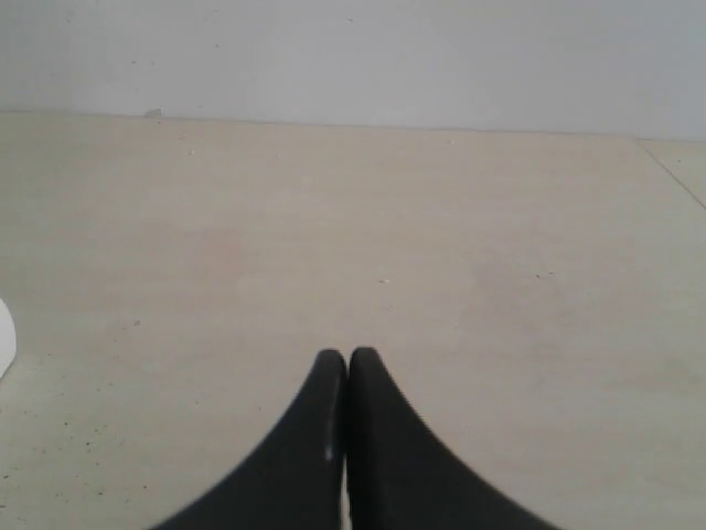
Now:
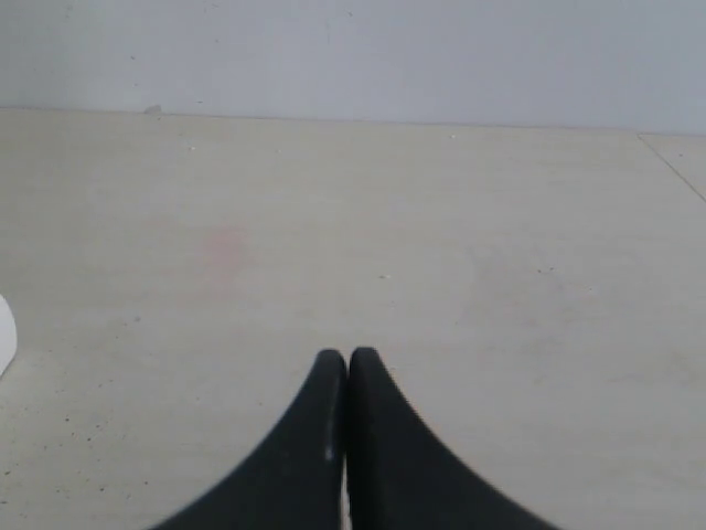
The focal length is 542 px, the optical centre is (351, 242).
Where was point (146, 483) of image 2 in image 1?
[144, 487]
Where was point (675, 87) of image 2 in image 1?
[674, 93]
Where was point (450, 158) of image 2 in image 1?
[449, 163]
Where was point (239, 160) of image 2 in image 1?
[239, 164]
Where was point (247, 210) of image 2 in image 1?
[247, 214]
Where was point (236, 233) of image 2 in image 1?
[236, 237]
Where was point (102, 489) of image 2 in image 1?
[100, 493]
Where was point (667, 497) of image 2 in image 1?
[665, 503]
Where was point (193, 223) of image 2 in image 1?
[193, 227]
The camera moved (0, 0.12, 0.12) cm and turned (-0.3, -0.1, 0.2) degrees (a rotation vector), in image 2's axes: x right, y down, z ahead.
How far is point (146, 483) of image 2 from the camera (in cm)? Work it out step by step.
In image 1: (144, 487)
Lens distortion: small
Corrected for the turn = (144, 487) rotated by (0.3, 0.1, -0.2) degrees = (146, 484)
Disparity in y = 484 − 483 = 1 px, too small to triangulate
Depth by eye ≈ 28.5 cm
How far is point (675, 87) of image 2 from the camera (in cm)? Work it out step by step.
In image 1: (674, 93)
Lens distortion: small
Corrected for the turn = (674, 93) rotated by (0.3, 0.1, -0.2) degrees = (675, 89)
Disparity in y = 89 − 87 = 2 px, too small to triangulate
Depth by eye ≈ 65.1 cm
